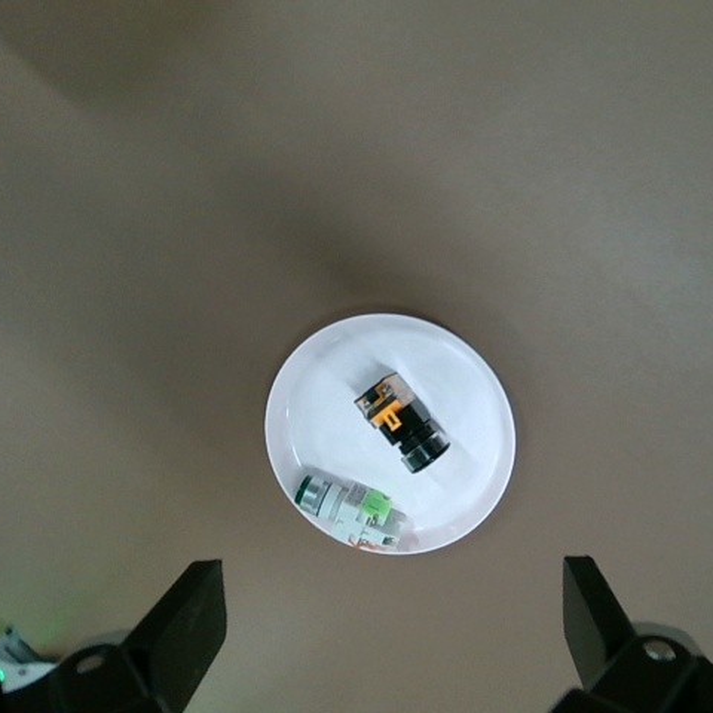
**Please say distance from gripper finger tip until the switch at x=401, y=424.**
around 23.0 centimetres

